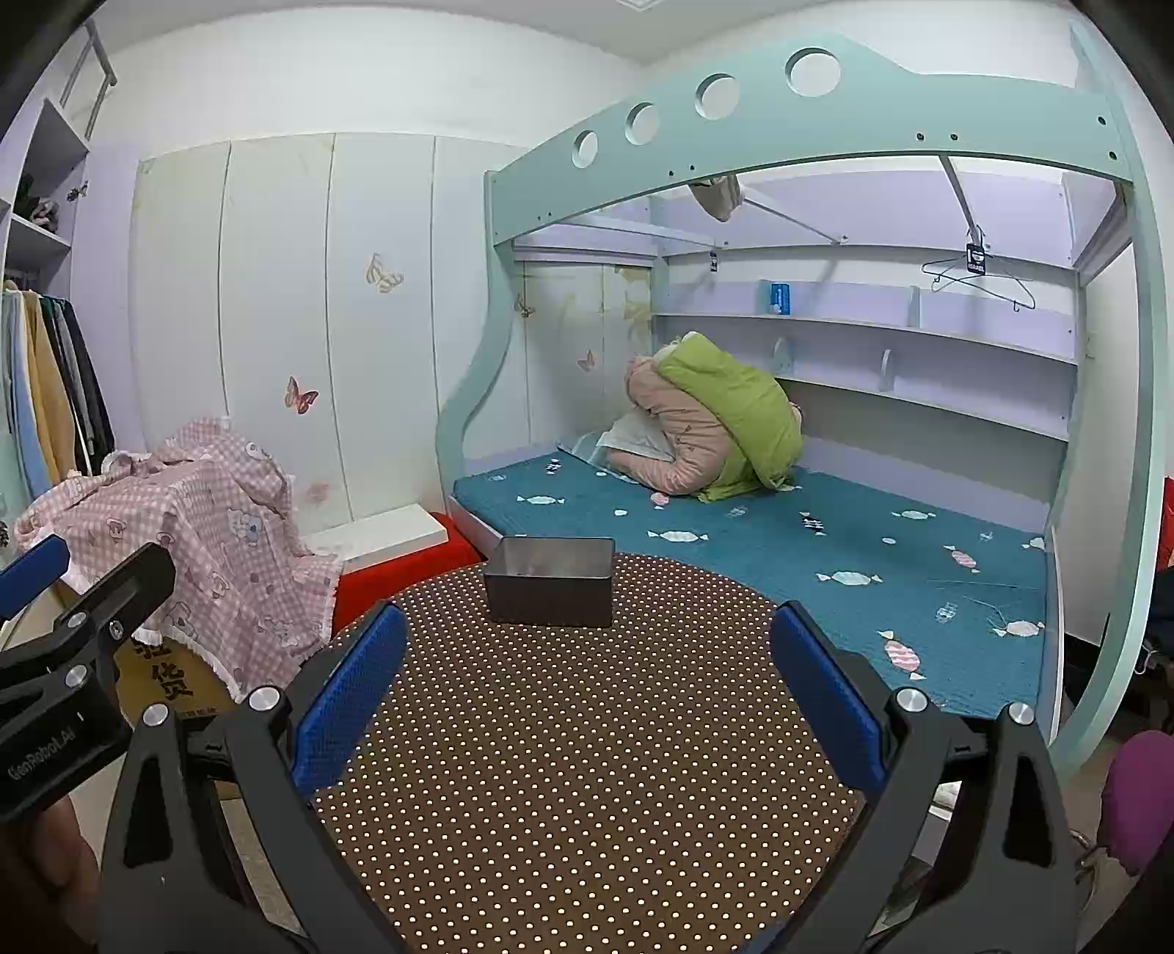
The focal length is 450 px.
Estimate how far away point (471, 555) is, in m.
1.50
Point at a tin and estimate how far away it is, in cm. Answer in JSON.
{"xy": [549, 581], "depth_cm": 48.1}
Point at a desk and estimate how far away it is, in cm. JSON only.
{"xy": [587, 770], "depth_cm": 31.3}
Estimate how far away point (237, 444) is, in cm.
101.6
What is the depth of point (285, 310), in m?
1.20
